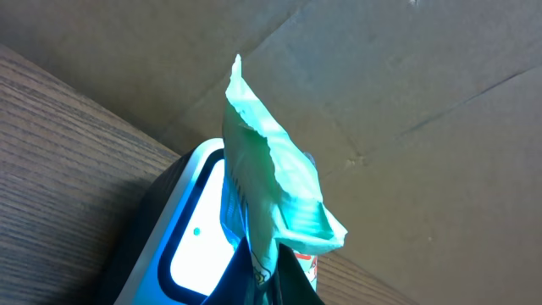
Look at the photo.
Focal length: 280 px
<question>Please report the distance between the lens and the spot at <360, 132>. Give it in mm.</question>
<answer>234 mm</answer>
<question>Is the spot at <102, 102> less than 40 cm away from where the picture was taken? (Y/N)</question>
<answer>Y</answer>
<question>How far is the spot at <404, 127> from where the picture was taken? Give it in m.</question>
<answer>0.229 m</answer>
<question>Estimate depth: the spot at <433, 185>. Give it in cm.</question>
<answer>27.5 cm</answer>
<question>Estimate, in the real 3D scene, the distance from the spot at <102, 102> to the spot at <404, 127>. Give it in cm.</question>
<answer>24.8 cm</answer>
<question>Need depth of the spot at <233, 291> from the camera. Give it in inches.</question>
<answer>2.3 in</answer>
